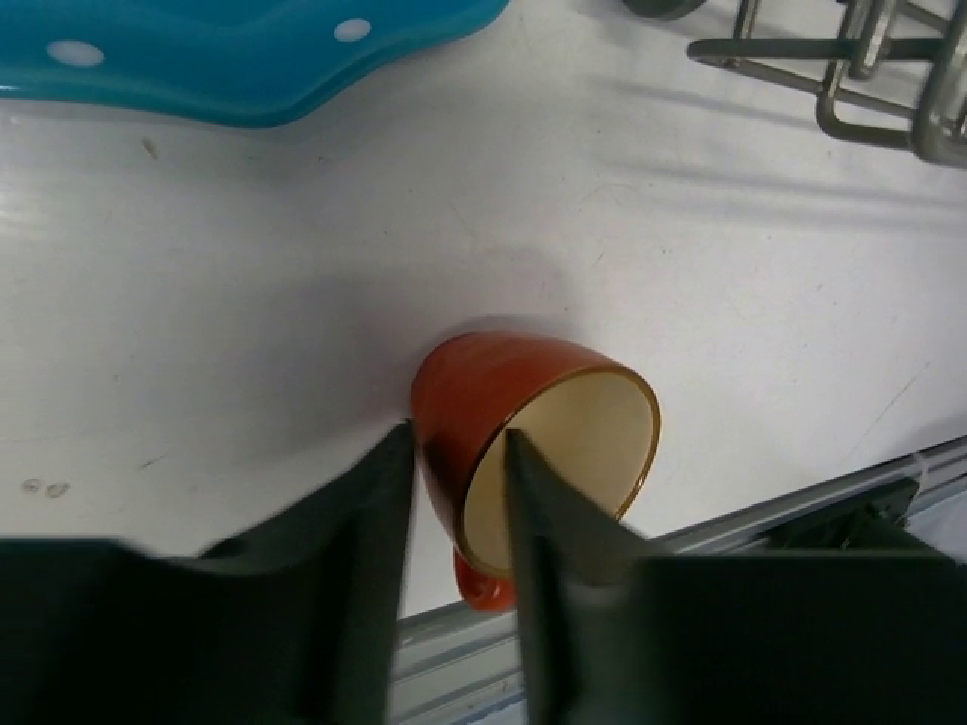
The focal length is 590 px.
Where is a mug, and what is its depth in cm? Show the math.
Pixel: (585, 408)
Edges: (429, 489), (660, 417)
Apparent size = sqrt((660 - 429)^2 + (489 - 417)^2) = 242 px
True size ≈ 6.5 cm
Depth = focal length * true size / apparent size = 590 * 6.5 / 242 = 15.8 cm
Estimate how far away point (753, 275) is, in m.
0.252
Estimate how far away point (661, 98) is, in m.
0.185
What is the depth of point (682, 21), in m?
0.176
